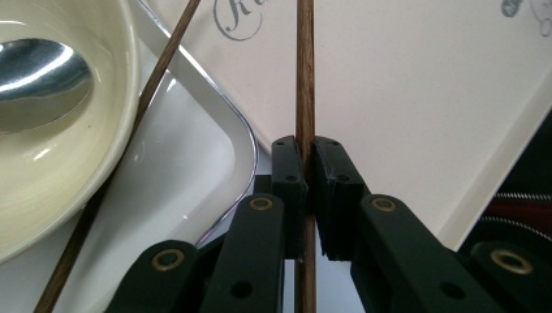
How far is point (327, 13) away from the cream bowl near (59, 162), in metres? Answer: about 0.173 metres
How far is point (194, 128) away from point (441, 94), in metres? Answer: about 0.188 metres
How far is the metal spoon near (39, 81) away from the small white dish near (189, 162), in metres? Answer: about 0.070 metres
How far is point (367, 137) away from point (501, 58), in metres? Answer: about 0.164 metres
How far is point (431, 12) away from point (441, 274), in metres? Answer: about 0.234 metres
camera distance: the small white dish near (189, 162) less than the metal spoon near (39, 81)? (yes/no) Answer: no
